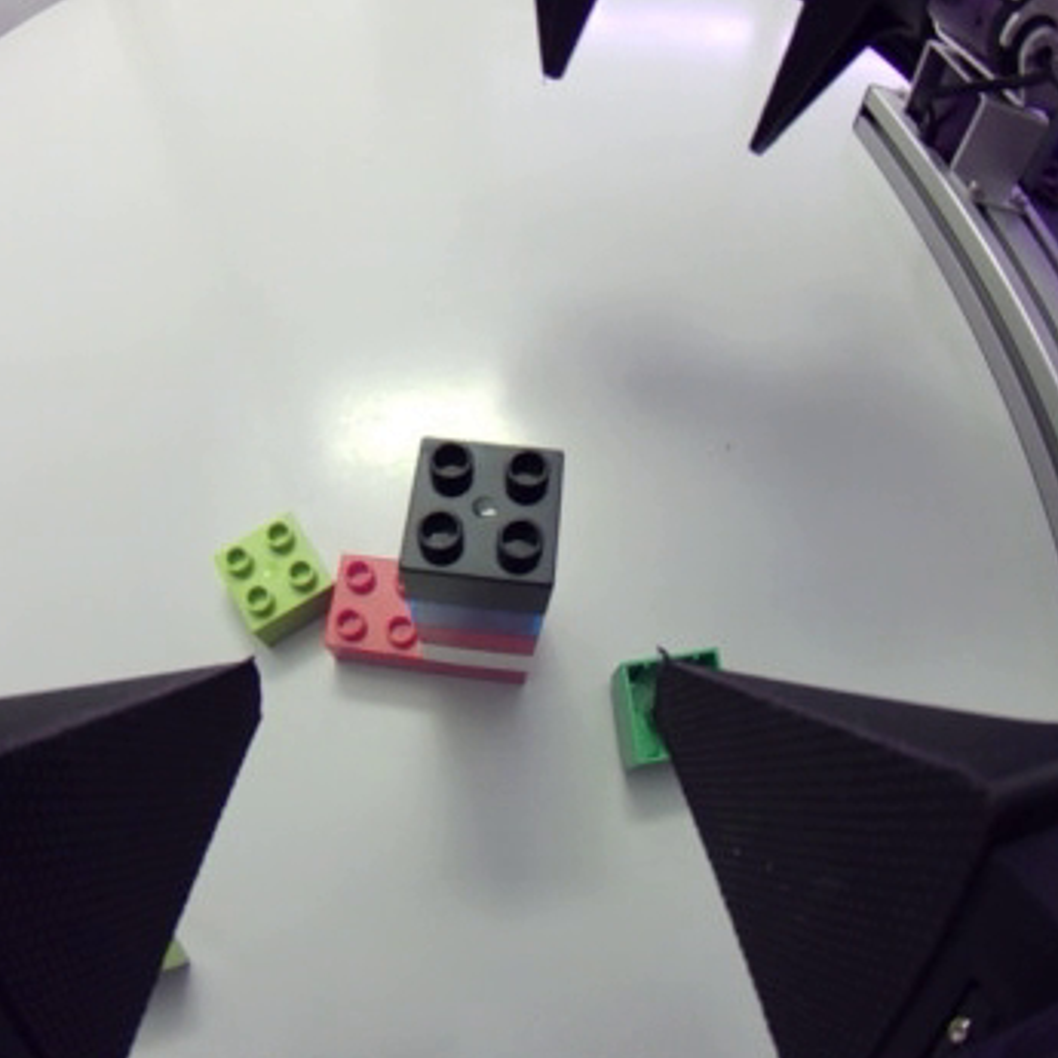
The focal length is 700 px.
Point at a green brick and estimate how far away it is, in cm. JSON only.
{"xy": [277, 578], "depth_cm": 21.9}
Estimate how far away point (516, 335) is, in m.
0.283
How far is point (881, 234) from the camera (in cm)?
31.5
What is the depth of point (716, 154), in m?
0.343
